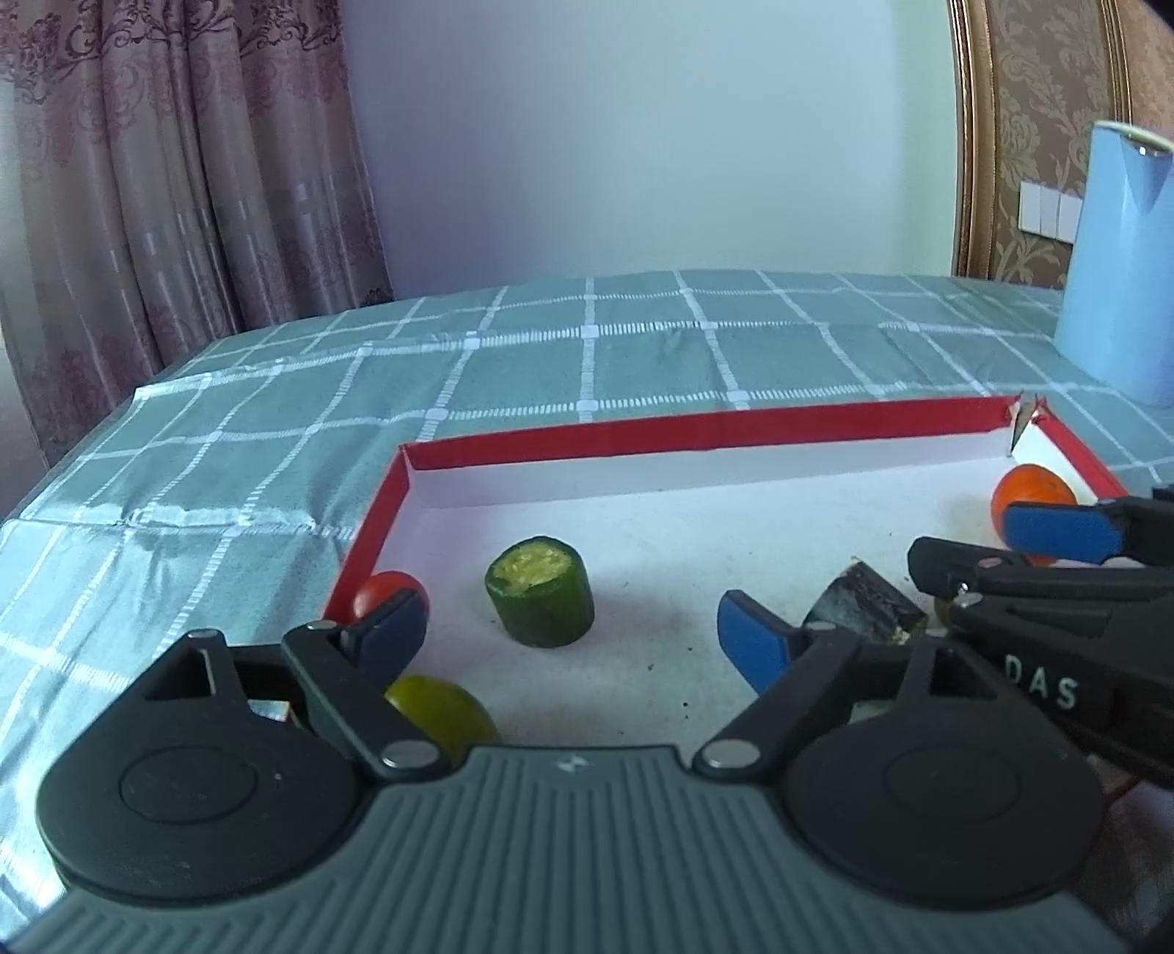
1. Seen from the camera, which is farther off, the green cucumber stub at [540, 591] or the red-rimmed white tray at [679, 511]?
the red-rimmed white tray
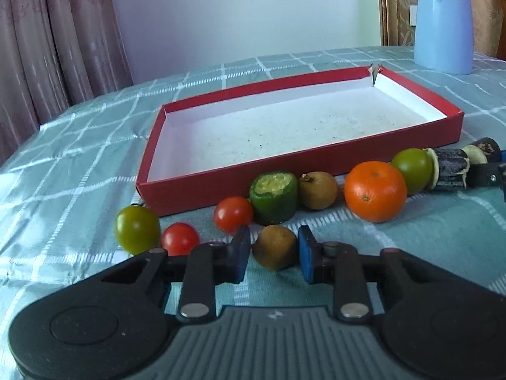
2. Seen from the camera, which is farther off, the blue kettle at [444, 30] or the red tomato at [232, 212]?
the blue kettle
